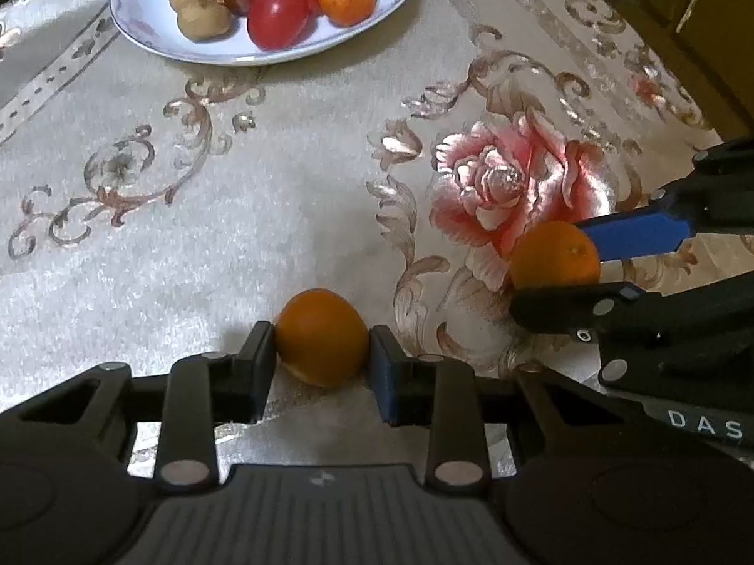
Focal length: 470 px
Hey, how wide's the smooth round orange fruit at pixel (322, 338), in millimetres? Something like 32mm.
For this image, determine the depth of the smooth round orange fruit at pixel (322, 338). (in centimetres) 14cm, roughly.
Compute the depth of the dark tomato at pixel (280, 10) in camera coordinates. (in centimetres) That's 21cm.
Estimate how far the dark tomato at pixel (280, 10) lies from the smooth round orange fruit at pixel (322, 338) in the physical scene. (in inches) It comes to 6in.
